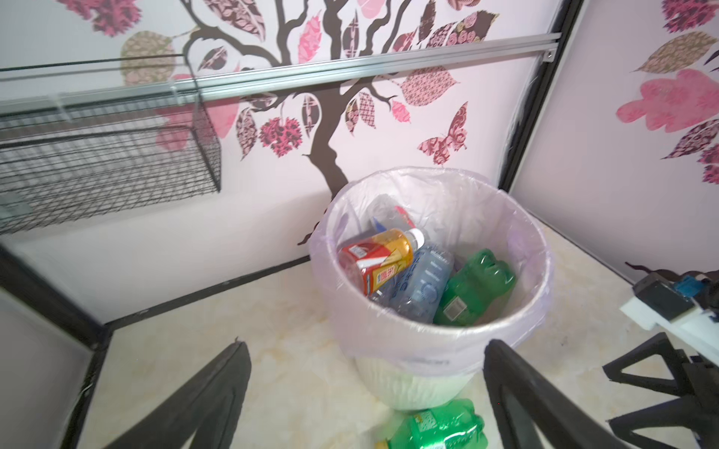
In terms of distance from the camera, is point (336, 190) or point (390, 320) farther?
point (336, 190)

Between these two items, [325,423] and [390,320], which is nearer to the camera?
[390,320]

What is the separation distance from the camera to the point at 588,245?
0.723 m

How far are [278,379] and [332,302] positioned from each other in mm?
287

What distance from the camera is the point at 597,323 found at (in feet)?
1.716

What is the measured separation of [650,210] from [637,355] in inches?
18.30

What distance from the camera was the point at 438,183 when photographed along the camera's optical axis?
0.418 meters

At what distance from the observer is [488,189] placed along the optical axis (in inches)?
14.61

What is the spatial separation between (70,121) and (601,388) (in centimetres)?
92.1

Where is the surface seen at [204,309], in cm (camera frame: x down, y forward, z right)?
(20.2, 56.6, -35.8)

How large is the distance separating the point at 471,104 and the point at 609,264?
557 mm

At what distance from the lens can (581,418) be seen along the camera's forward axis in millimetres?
62

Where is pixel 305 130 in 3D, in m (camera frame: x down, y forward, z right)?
(-0.165, 0.532, -0.123)

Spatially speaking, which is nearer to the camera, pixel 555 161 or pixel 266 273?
pixel 266 273

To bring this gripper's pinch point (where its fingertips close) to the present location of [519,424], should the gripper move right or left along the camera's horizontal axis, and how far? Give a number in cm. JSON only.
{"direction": "right", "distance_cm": 5.0}

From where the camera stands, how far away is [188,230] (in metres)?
0.532

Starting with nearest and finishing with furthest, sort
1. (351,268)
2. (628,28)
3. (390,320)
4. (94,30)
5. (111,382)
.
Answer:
(390,320)
(351,268)
(94,30)
(111,382)
(628,28)

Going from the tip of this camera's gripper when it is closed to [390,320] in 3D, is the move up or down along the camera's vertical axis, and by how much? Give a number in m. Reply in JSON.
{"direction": "down", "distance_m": 0.037}

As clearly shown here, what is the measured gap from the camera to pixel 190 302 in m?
0.586

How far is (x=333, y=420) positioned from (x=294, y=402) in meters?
0.074

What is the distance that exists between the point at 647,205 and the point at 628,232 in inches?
3.04

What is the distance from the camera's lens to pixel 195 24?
370mm

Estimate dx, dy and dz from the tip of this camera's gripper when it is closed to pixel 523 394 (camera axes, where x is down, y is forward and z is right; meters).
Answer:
(0.000, -0.019, 0.048)

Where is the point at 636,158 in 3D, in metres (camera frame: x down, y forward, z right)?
(-0.118, 0.580, 0.631)

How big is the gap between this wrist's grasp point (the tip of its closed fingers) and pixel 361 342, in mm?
190

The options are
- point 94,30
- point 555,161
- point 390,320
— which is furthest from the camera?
point 555,161

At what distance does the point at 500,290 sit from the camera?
0.327 meters
